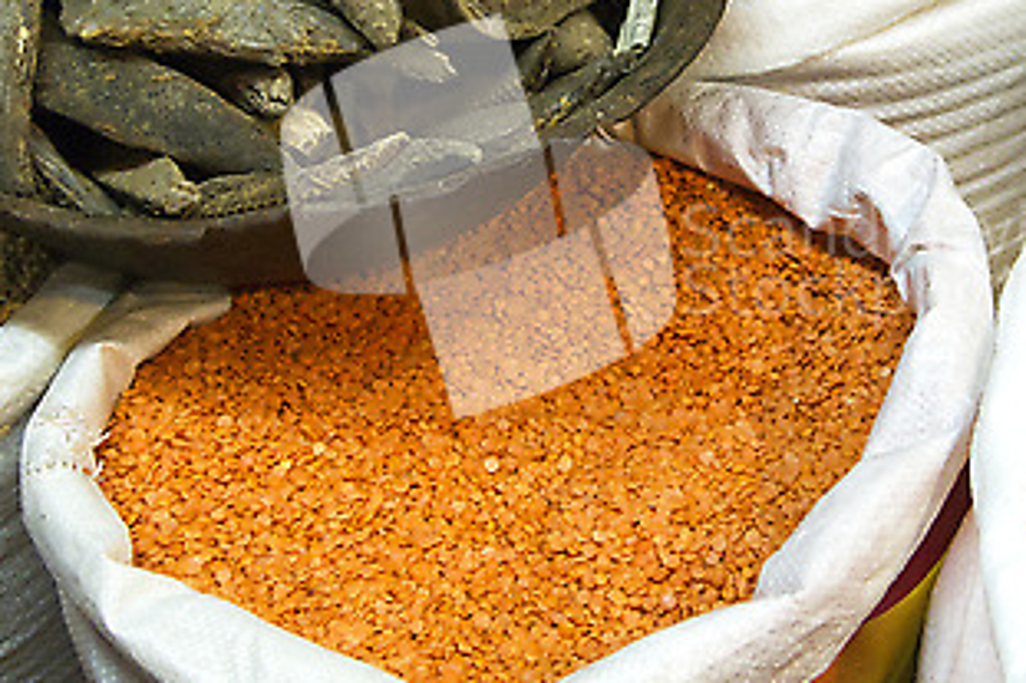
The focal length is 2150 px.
I want to know how far the sack of red lentils at pixel 539,509 is from the orange lentil pile at pixel 522,486. Give it in meters. 0.015
For this image, determine the depth of the orange lentil pile at pixel 522,486. Give it in meters. 0.964
Find the depth of the sack of red lentils at pixel 539,509. Give it in meters. 0.955
